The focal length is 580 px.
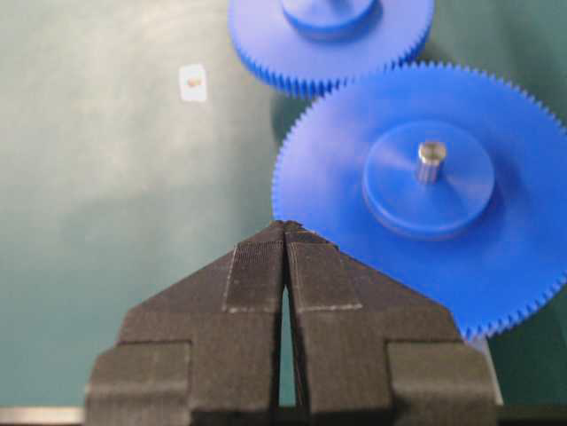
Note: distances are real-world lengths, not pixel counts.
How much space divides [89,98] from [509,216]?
0.274 meters

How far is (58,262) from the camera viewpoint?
0.334 m

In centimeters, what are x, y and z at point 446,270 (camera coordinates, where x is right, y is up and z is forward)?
(7.6, -2.2, 26.1)

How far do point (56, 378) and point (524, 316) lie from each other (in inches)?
9.22

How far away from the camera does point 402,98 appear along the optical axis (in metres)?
0.297

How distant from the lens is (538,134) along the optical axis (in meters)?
0.280

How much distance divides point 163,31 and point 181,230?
0.157m

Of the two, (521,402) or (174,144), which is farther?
(174,144)

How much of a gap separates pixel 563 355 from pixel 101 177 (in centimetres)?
27.5

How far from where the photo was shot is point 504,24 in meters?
0.370

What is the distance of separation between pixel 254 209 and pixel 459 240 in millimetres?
119

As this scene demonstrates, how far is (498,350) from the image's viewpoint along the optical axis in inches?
11.13

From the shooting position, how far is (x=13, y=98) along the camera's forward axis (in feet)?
1.289

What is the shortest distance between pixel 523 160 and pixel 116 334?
0.743ft

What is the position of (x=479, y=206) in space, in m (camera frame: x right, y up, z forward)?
(0.091, 0.007, 0.261)

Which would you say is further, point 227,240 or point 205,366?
point 227,240

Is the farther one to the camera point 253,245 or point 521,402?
point 521,402

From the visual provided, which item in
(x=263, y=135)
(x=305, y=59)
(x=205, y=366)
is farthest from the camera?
(x=263, y=135)

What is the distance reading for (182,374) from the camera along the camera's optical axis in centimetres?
7.9

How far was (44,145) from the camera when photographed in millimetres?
372

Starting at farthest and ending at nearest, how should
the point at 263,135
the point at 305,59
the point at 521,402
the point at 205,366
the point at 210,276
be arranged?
the point at 263,135
the point at 305,59
the point at 521,402
the point at 210,276
the point at 205,366

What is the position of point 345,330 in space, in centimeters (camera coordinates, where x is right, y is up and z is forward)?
(1.0, -1.7, 8.8)

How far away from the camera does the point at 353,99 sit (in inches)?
11.74
